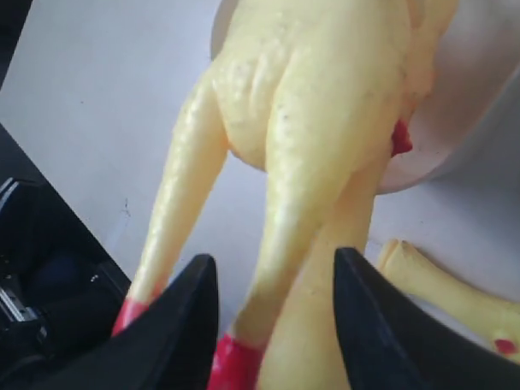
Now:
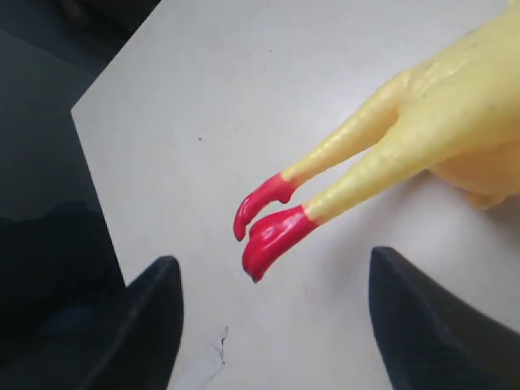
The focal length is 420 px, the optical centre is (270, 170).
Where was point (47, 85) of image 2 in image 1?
out of view
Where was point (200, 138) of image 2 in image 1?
[81, 101]
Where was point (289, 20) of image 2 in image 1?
[108, 10]
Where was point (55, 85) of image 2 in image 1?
out of view
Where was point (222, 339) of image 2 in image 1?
[126, 205]
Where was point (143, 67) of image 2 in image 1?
[30, 65]
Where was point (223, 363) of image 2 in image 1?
[129, 216]
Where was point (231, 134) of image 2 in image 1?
[97, 93]
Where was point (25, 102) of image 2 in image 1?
out of view
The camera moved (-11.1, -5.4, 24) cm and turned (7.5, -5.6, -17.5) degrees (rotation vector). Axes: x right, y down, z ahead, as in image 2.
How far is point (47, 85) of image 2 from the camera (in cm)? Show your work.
Same point in image 1: out of view, so can't triangulate
Depth ≈ 110.9 cm
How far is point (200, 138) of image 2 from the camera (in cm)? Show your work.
Same point in image 1: (81, 101)
Lens distortion: small
Corrected for the turn = (81, 101) rotated by (-7.5, 5.6, 17.5) degrees = (151, 113)
Parallax in x = 151 - 200 = -49 px
Pixels from centre = 151 - 270 = -119 px
Depth = (focal length · move right - pixels from centre · move ahead) / parallax = (420 · (-11.1) - (-119) · 24) / (-49) = (-4662 - (-2856)) / (-49) = -1806 / (-49) = 36.9 cm
